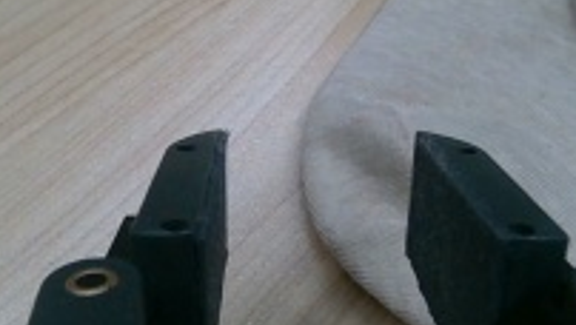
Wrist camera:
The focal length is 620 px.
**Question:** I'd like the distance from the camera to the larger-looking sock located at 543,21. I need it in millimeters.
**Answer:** 183mm.

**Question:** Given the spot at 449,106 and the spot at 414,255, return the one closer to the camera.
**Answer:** The spot at 414,255.

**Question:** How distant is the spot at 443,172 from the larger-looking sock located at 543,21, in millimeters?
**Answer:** 114mm.

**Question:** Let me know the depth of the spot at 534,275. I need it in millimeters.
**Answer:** 74mm.

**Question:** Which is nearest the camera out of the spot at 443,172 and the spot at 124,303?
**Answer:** The spot at 124,303.

